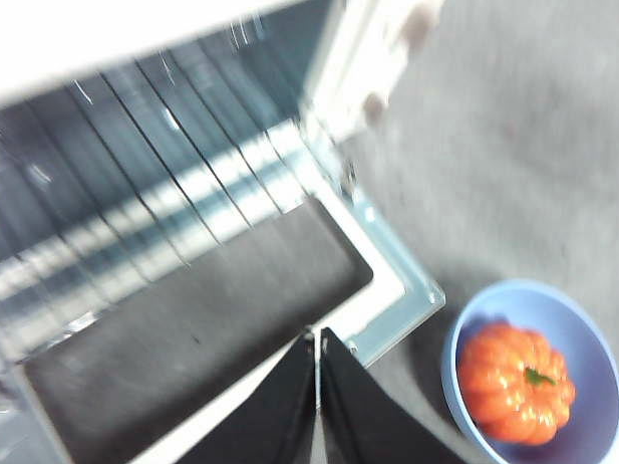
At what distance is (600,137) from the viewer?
0.515 m

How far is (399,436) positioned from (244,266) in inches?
11.71

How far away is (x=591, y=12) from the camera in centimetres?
60.3

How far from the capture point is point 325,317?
33.9cm

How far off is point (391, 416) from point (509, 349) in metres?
0.284

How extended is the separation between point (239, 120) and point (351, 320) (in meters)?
0.191

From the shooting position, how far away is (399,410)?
78mm

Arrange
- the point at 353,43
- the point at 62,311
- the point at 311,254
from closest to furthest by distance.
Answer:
the point at 353,43 < the point at 62,311 < the point at 311,254

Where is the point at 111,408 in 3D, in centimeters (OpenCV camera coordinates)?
(-13.0, 11.6, 30.3)

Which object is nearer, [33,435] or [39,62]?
[39,62]

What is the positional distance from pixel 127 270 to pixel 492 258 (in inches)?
12.30

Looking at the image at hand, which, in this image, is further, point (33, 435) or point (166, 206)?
point (166, 206)

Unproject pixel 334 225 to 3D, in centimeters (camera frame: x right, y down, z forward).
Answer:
(2.2, -0.6, 39.4)

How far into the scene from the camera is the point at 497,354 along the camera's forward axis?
1.056ft

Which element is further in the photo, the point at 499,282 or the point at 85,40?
the point at 499,282

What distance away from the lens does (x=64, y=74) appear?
16.6cm

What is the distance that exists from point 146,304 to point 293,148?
16.5 centimetres

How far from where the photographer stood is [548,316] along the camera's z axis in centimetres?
36.5

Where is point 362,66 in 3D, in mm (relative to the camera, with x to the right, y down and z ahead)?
(37, -114, 315)

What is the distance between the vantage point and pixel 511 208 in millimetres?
446

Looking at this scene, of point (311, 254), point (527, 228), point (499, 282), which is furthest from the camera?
point (527, 228)

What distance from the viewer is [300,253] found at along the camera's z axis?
0.377m

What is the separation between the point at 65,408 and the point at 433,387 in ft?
0.866
